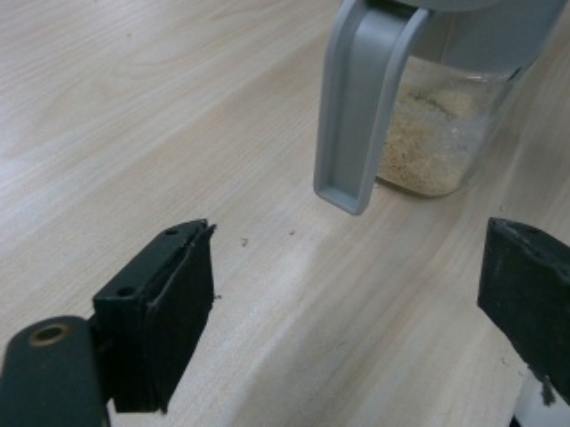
<question>Give an estimate of the distance between the jar located at (447, 134) and point (458, 390).
Options: 94 millimeters | 53 millimeters</question>
<answer>94 millimeters</answer>
<question>Give an estimate of the distance between point (335, 93) and point (446, 267).
Options: 281 millimeters | 88 millimeters | 501 millimeters | 157 millimeters</question>
<answer>88 millimeters</answer>
<question>Give an estimate of the distance between point (547, 136) and point (243, 388).
Options: 105 millimeters | 379 millimeters | 719 millimeters | 199 millimeters</question>
<answer>199 millimeters</answer>
<question>Give an estimate of the distance between point (0, 169) and point (435, 201).
Options: 112 millimeters | 210 millimeters</question>
<answer>210 millimeters</answer>
<question>Give me the depth of the jar located at (447, 134).
Options: 145 millimeters | 84 millimeters</question>
<answer>145 millimeters</answer>
